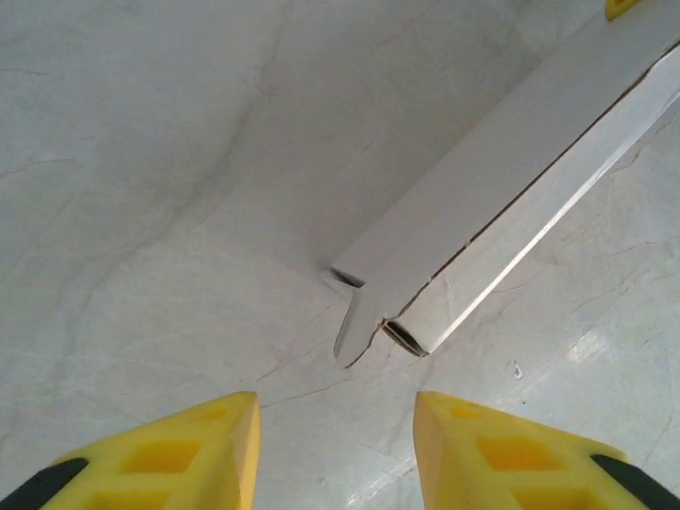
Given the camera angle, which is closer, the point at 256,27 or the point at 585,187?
the point at 585,187

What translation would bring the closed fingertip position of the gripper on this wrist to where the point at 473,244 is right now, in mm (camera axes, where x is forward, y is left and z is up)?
(23, -38, 38)

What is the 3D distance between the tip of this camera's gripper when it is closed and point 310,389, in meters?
0.164

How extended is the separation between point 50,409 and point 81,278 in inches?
3.06

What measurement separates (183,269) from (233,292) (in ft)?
0.107

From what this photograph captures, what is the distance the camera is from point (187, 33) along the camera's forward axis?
25.3 centimetres

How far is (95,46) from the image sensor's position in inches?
9.82

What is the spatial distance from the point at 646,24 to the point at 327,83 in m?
0.162

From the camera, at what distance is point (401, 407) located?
0.252m

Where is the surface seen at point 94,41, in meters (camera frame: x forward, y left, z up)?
(0.249, 0.145, 0.130)

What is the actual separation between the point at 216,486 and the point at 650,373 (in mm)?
300

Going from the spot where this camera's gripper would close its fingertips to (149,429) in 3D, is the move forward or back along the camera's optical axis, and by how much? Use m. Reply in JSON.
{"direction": "back", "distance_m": 0.021}

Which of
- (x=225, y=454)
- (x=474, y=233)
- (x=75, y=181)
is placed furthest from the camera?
(x=75, y=181)

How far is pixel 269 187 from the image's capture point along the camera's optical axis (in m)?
0.253

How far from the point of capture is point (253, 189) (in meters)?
0.252

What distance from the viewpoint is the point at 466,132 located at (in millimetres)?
260

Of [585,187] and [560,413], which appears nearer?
[585,187]

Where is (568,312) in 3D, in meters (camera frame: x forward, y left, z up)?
(0.261, -0.148, -0.036)

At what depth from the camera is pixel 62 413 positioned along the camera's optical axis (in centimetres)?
24.1

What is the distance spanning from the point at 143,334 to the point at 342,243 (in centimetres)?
12.9

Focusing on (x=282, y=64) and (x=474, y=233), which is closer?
(x=474, y=233)

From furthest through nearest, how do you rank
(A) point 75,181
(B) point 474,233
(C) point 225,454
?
1. (A) point 75,181
2. (B) point 474,233
3. (C) point 225,454

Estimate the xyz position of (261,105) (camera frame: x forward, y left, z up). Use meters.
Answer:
(0.254, 0.044, 0.092)

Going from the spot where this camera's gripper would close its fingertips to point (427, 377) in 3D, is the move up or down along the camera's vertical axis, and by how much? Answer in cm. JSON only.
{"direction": "down", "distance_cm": 3.9}

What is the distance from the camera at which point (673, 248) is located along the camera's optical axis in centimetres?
26.7

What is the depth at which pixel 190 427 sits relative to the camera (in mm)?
73

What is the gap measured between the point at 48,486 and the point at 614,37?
21.4 cm
